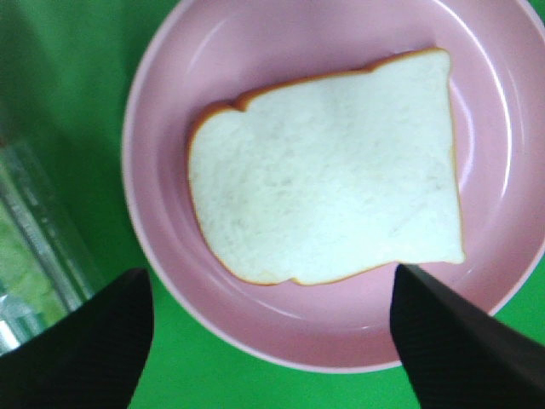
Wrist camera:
Estimate, in the real 3D scene, the distance from the spot at (x=117, y=217) to the spot at (x=413, y=146).
Answer: approximately 15.1 centimetres
Distance of the spot at (x=288, y=165) from the lens?
Answer: approximately 19.5 centimetres
How far away from the viewer does the spot at (x=288, y=128) sit?
Answer: approximately 19.1 centimetres
